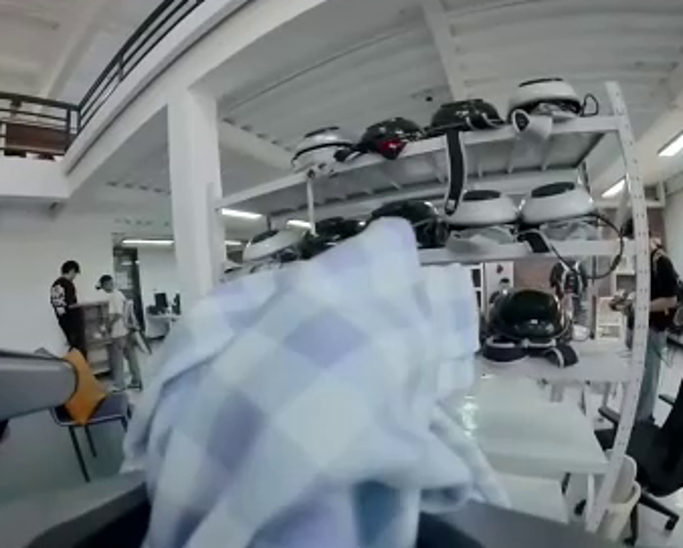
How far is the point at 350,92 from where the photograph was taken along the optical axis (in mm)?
2441

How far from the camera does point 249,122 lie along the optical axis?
8.758 ft

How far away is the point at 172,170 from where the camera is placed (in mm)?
1719

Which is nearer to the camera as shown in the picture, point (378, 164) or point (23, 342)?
point (378, 164)

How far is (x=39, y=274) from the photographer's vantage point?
3010 millimetres

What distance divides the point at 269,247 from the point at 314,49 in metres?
1.410

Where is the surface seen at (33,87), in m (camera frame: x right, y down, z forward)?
(-5.153, -3.730, 3.409)

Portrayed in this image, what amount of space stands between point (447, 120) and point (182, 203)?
146.1 cm

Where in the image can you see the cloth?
[294, 399]

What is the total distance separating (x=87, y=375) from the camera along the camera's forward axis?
1.365 metres

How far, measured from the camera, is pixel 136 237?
426.5cm

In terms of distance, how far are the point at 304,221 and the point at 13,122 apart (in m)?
3.739

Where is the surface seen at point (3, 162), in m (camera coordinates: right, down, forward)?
(-3.498, -1.433, 2.004)

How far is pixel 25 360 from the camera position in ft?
0.302

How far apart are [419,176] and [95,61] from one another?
4.843m

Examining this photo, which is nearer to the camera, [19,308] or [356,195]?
[356,195]

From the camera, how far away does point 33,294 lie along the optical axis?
114.13 inches

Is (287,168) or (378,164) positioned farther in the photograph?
(287,168)
